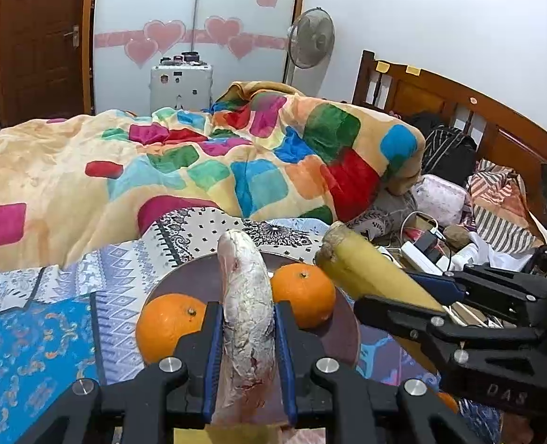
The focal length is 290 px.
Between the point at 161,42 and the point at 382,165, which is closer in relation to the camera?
the point at 382,165

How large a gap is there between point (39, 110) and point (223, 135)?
2.006 metres

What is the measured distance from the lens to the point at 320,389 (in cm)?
7.0

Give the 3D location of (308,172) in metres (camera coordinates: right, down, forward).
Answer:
(0.076, -0.108, 0.626)

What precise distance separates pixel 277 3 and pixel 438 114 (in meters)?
1.446

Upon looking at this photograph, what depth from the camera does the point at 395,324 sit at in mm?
128

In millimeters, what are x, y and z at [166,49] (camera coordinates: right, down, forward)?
(-677, -1154, 1580)

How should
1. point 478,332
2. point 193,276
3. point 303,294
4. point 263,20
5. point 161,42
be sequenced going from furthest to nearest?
point 263,20, point 161,42, point 193,276, point 303,294, point 478,332

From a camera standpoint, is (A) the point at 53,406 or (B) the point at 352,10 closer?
(A) the point at 53,406

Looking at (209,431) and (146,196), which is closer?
(209,431)

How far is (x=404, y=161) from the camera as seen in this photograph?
62.7 centimetres

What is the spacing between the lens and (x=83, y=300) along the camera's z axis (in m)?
0.245

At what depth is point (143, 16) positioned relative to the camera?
1366 mm

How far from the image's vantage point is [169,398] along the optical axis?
6.4 centimetres

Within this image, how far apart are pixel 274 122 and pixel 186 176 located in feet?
1.274

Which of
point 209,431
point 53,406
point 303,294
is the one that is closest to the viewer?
point 53,406

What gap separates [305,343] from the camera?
0.292 feet

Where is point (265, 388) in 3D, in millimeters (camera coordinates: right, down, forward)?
(-2, 68, 106)

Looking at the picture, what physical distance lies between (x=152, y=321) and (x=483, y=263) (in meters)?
0.824

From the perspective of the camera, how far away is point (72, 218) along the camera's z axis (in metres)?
0.395

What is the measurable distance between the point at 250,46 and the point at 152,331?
7.017 feet

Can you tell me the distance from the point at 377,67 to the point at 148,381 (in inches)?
68.31

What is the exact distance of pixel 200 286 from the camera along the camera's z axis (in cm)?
27.6
